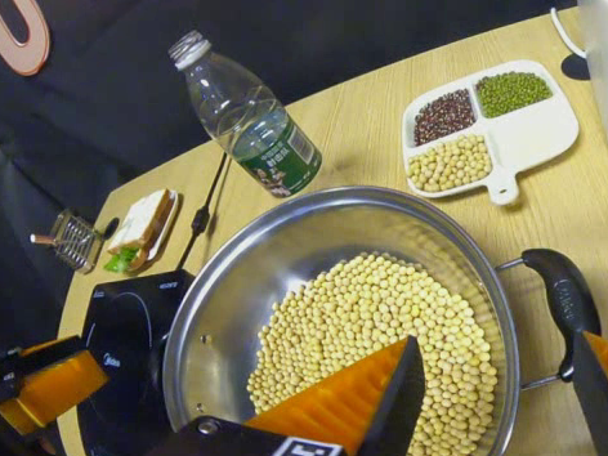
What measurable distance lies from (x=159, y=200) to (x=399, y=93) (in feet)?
1.26

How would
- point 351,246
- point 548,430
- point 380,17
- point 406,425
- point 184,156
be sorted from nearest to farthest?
1. point 406,425
2. point 548,430
3. point 351,246
4. point 380,17
5. point 184,156

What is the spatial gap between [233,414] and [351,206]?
21.4cm

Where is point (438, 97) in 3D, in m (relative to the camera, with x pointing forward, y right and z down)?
(0.387, 0.133, -0.152)

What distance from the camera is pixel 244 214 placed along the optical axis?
1.652 feet

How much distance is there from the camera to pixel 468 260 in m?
0.20

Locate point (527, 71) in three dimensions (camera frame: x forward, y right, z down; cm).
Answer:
(32.5, 20.6, -17.1)

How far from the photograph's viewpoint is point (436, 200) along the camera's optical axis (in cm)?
32.8

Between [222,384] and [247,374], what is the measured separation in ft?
0.09

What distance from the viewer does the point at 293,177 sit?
1.132ft

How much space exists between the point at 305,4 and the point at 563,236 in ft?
1.62

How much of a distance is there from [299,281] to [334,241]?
0.176 feet

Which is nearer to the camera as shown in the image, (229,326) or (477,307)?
(477,307)

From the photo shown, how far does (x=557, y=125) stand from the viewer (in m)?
0.27

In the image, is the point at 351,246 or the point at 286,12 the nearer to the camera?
the point at 351,246

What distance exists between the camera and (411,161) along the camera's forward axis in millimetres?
342

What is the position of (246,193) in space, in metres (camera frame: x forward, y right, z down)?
(0.529, -0.075, -0.045)

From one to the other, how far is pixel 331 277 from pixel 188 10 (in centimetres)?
49.2

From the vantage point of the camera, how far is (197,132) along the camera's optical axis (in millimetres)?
730

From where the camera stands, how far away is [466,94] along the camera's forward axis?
35.9 cm

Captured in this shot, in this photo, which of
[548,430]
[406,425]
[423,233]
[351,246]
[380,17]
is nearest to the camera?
[406,425]

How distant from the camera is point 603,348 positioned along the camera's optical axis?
106 millimetres

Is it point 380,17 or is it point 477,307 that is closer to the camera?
point 477,307
